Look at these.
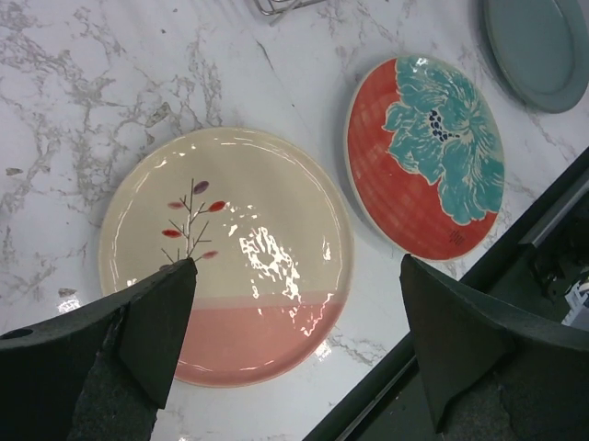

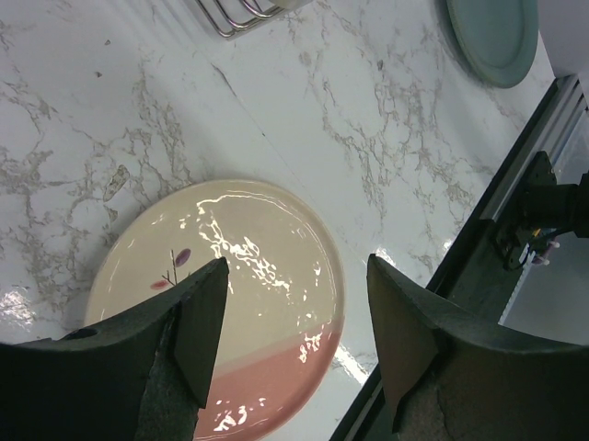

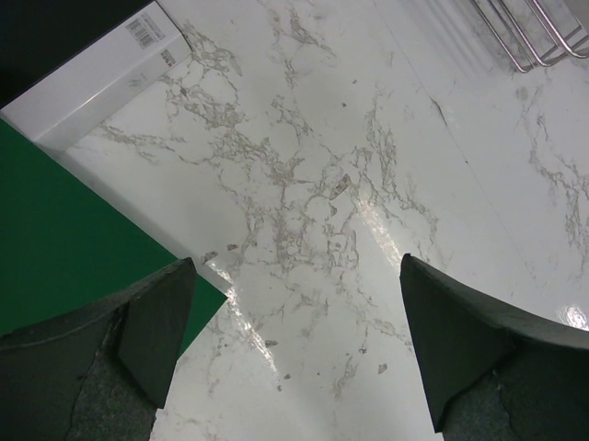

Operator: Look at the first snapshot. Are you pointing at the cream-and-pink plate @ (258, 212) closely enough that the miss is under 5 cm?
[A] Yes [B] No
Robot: [B] No
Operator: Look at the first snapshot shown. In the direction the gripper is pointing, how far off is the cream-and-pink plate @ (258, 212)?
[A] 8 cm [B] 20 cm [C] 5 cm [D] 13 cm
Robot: [D] 13 cm
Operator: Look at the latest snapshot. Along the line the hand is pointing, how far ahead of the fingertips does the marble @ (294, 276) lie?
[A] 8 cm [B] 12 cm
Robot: [A] 8 cm
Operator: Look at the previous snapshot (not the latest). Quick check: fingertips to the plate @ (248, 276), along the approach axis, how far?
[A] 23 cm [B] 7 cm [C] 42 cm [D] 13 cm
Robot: [B] 7 cm
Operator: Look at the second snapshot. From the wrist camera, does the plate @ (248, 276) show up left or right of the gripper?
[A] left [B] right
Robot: [A] left
